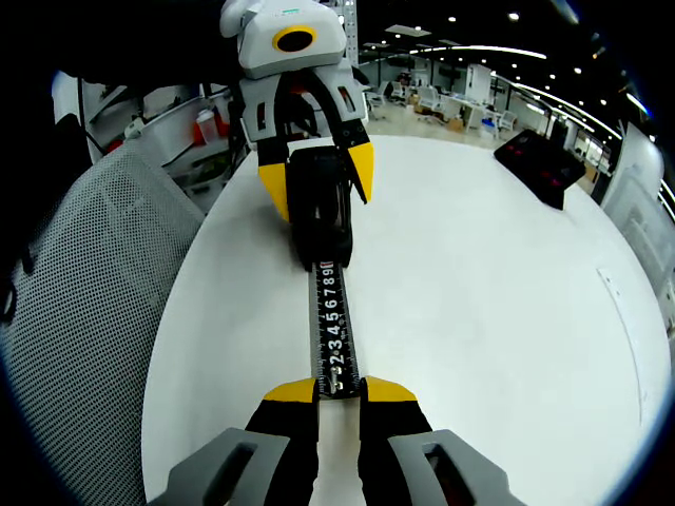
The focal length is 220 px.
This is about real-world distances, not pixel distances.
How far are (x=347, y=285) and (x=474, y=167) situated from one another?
0.365 m

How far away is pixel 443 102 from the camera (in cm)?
284.7

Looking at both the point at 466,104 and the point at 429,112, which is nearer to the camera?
the point at 466,104

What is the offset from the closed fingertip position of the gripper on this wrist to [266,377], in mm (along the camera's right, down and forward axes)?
(-53, 11, 4)

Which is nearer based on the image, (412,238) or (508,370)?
(508,370)

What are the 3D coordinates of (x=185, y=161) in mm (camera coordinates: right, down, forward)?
(-790, -543, 844)

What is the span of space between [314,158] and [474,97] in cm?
505.9

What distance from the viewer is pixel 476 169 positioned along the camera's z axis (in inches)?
13.24

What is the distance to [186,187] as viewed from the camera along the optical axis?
3.881ft

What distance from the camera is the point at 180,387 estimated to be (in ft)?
0.387

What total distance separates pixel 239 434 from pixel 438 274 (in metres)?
0.180

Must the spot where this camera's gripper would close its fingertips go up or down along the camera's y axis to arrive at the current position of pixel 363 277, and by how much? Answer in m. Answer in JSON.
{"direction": "up", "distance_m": 0.054}

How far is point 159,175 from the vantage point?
20.5 cm

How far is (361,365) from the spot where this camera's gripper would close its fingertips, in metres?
0.013

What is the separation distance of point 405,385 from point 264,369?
0.093m

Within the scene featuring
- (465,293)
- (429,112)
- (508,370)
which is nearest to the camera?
(508,370)

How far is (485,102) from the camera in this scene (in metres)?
2.809

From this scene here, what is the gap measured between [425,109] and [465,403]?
179.46 inches

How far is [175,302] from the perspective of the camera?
16.9cm

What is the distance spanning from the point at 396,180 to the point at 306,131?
0.890 metres

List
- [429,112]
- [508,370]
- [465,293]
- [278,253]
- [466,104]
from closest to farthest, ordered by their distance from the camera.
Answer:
1. [508,370]
2. [465,293]
3. [278,253]
4. [466,104]
5. [429,112]

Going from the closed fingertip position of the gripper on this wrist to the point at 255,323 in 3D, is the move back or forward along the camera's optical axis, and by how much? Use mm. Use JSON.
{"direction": "forward", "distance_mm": 31}

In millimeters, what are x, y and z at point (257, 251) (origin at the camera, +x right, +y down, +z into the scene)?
(-80, -16, 207)

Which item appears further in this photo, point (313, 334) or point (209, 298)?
point (209, 298)

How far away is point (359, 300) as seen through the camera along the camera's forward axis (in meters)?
0.167

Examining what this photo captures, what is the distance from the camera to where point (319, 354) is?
0.423 ft

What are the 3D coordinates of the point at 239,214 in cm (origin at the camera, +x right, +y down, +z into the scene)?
(-12.4, -6.6, 25.2)
